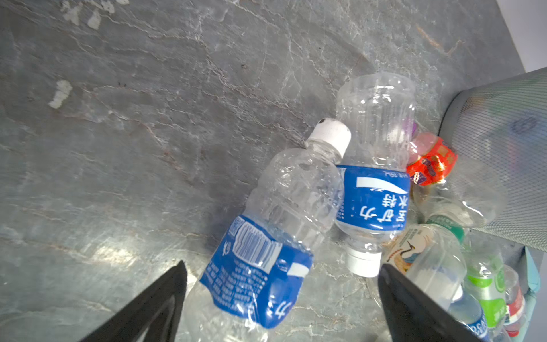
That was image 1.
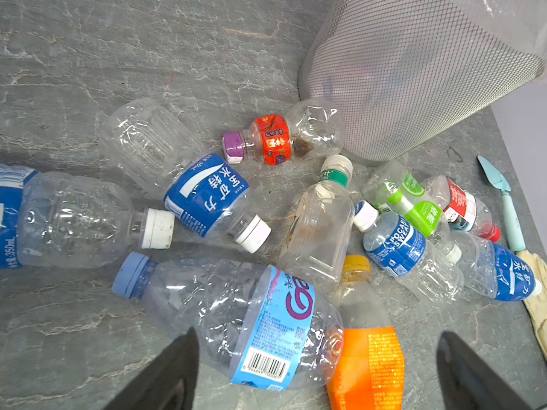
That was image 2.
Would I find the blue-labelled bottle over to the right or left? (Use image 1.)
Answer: right
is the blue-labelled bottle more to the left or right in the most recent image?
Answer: left
